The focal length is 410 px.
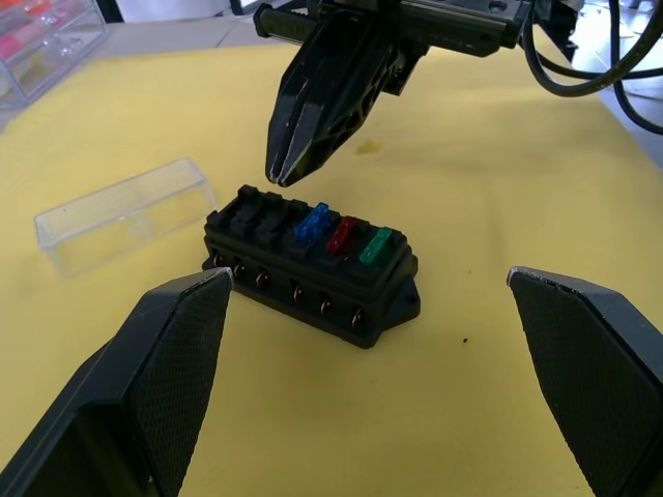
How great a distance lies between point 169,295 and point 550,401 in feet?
0.264

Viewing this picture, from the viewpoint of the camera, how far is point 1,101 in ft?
1.430

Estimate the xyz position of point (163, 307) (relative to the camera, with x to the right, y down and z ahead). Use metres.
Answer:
(-0.030, 0.012, 0.072)

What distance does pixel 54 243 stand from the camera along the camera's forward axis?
0.668ft

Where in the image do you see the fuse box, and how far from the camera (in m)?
(310, 264), 0.156 m

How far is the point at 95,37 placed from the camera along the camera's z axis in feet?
1.945

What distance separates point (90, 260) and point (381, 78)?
17.4 centimetres

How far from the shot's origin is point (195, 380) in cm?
7.7

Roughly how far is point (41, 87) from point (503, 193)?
0.530m

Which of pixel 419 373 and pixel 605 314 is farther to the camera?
pixel 419 373

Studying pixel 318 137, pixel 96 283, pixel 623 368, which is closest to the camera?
pixel 623 368

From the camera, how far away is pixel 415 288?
0.166 m

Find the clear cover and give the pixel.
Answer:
(122, 211)

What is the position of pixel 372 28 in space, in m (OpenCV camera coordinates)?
(0.016, -0.081, 0.154)

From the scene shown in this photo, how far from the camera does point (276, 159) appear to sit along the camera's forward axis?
0.144 metres

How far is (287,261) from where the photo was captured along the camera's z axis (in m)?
0.160

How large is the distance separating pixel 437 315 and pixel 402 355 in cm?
2.5

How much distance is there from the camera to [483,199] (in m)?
0.217

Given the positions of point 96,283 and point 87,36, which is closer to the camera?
point 96,283
